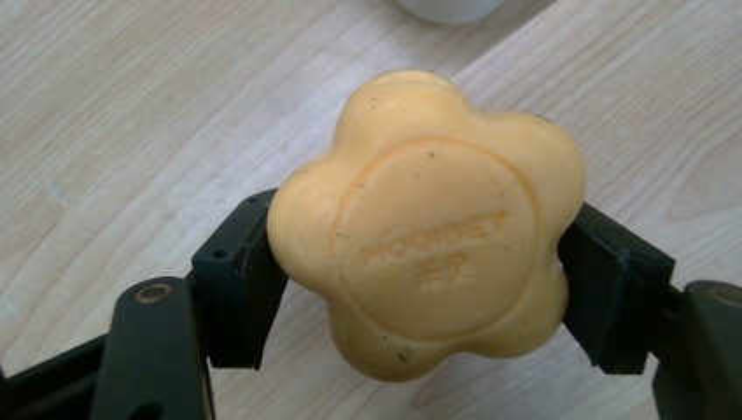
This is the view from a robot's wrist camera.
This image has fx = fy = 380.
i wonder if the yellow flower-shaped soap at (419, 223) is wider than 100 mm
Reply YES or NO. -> NO.
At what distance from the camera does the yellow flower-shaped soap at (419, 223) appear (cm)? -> The camera is 6 cm from the yellow flower-shaped soap at (419, 223).
